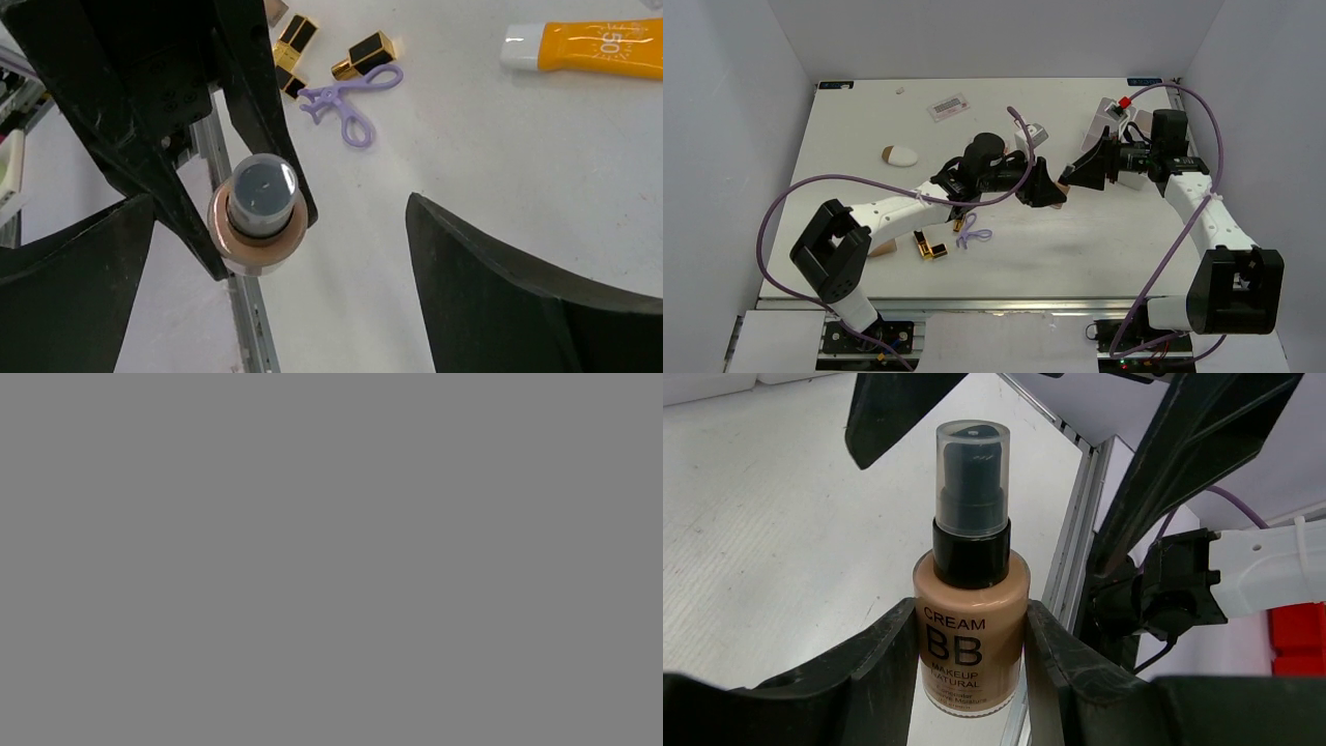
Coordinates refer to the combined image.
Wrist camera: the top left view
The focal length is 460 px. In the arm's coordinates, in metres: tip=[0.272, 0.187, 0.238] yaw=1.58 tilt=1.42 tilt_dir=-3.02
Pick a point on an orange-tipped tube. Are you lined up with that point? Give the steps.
Orange-tipped tube: pixel (597, 49)
Spot straight below the gripper: (280, 203)
Gap right in the image ≈ 0.106 m
Gap up in the image ≈ 0.147 m
Image right, in the arm's axes = (cos(yaw), sin(yaw)) = (cos(1.58), sin(1.58)) = (-0.009, 1.000)
Image up, in the arm's axes = (-sin(yaw), cos(yaw)) = (-1.000, -0.009)
Move = gap right * image right + gap up * image up = 0.106 * (-0.009, 1.000) + 0.147 * (-1.000, -0.009) = (-0.148, 0.105) m
New position = tip + move = (0.272, 0.187) + (-0.148, 0.105) = (0.124, 0.292) m
Distance to move = sqrt((-0.148)^2 + 0.105^2) = 0.181 m
Lined up (within 0.02 m)? 0.181 >= 0.02, so no
